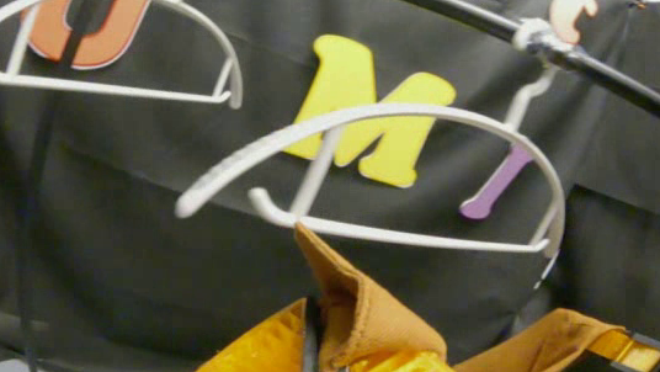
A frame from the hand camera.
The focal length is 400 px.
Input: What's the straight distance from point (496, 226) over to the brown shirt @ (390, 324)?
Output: 1045 millimeters
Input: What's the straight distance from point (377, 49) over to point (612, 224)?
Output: 837 millimeters
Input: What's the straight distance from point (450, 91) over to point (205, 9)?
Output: 586 millimeters
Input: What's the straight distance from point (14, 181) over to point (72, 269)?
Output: 278 millimeters
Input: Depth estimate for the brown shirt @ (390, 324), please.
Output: 109 millimeters
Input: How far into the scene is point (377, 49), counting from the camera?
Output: 800 millimeters
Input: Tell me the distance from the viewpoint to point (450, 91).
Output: 867 millimeters
